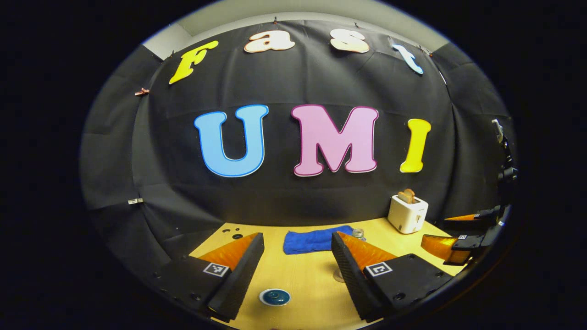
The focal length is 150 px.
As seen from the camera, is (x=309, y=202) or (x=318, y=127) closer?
(x=318, y=127)

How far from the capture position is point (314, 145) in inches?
22.39

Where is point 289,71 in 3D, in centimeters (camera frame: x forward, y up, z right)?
(49.4, 46.1, -3.3)

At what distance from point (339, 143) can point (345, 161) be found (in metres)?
0.09

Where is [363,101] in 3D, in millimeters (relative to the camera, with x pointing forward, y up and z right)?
(514, 316, 275)

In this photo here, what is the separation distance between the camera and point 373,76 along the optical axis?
0.48 m

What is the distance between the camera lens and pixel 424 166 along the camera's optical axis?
0.56m

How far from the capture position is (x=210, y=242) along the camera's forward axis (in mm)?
562

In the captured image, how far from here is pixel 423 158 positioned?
549 mm

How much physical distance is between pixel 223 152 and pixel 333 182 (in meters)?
0.49

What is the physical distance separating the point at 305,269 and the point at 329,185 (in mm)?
403

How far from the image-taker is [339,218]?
0.68 metres

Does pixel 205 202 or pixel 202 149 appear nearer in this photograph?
pixel 202 149

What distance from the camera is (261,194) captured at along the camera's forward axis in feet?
2.12

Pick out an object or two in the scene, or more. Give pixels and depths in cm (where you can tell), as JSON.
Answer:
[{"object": "bottle", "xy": [357, 233]}, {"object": "wooden table", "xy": [302, 279], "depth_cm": 35.3}, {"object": "teacup", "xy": [275, 297]}]

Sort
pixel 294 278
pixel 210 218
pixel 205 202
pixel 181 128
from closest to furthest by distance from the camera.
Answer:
pixel 294 278 < pixel 181 128 < pixel 205 202 < pixel 210 218

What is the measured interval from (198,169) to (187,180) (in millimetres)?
117

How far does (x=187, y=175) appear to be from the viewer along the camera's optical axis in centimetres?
61.1
